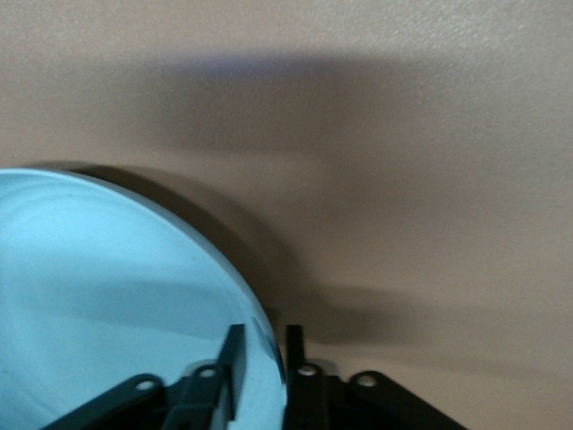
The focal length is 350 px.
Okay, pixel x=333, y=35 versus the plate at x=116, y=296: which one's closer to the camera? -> pixel x=333, y=35
